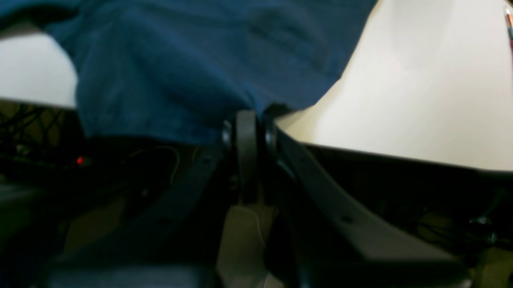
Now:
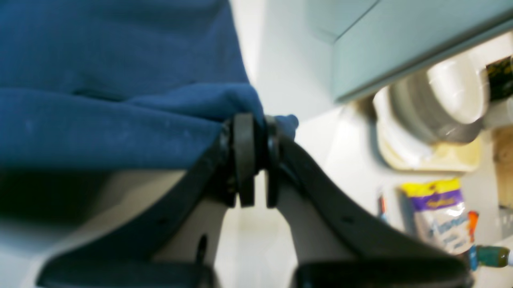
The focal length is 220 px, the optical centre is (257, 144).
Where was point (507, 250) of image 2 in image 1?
out of view
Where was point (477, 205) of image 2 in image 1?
out of view
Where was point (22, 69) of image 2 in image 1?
out of view
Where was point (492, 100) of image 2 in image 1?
out of view
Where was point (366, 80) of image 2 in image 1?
out of view
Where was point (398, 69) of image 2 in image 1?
out of view
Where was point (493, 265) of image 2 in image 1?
out of view
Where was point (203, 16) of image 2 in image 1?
out of view
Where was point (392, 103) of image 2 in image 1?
out of view
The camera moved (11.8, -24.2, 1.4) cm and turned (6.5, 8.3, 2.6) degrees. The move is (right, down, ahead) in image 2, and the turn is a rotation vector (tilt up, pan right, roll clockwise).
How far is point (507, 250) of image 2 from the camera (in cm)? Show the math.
Same point in image 1: out of view, so can't triangulate
Estimated depth ≈ 36.1 cm
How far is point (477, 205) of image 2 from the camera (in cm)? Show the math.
Same point in image 1: out of view, so can't triangulate
Estimated depth ≈ 42.0 cm
